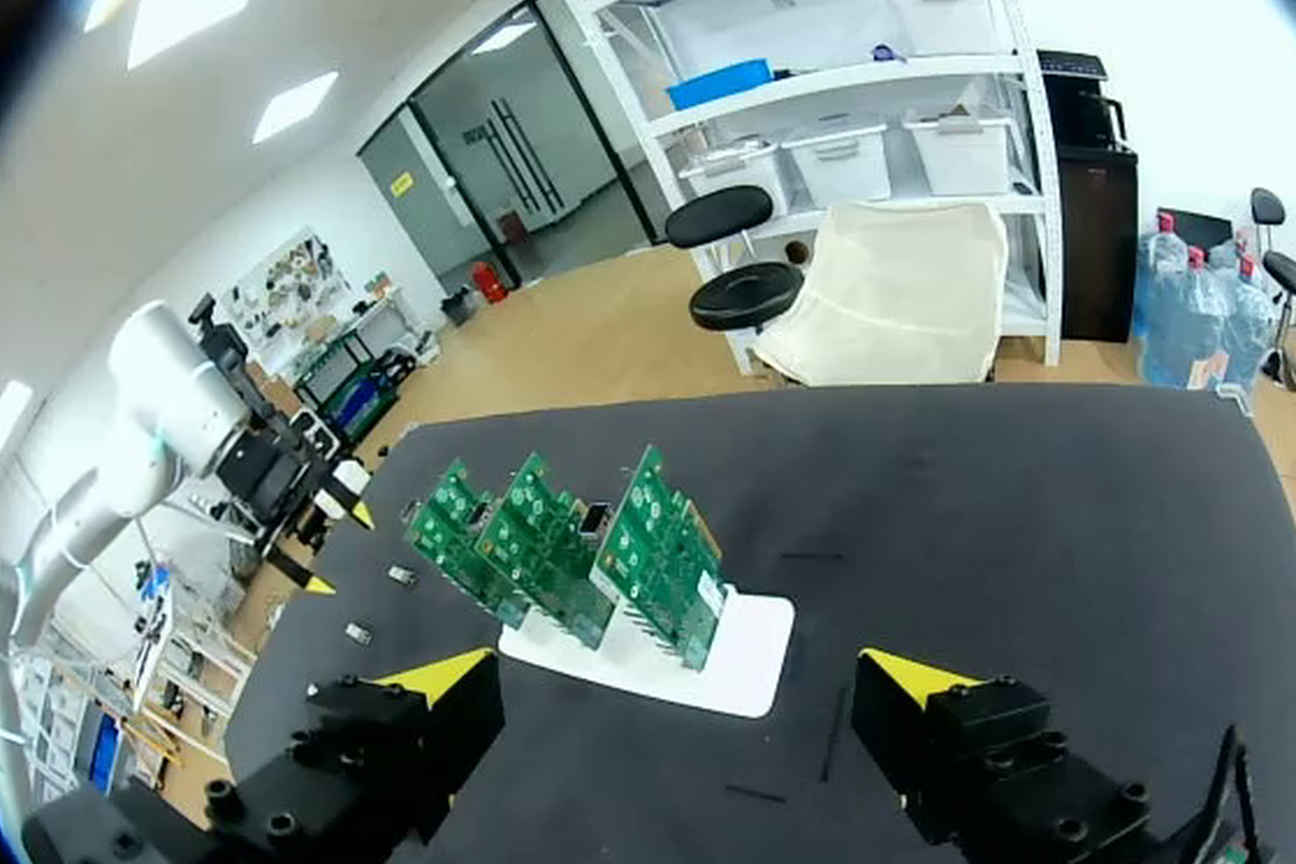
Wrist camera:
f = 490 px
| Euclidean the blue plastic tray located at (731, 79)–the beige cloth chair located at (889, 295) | 0.731 m |
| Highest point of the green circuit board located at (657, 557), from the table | 0.137 m |
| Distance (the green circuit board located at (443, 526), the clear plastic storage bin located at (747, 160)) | 1.314 m |
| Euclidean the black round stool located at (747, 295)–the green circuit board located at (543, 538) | 1.054 m |
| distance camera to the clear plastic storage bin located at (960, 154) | 0.918 m |
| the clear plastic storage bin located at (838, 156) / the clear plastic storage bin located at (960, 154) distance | 0.342 m |
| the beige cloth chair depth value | 1.071 m |
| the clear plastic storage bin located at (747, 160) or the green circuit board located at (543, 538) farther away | the clear plastic storage bin |
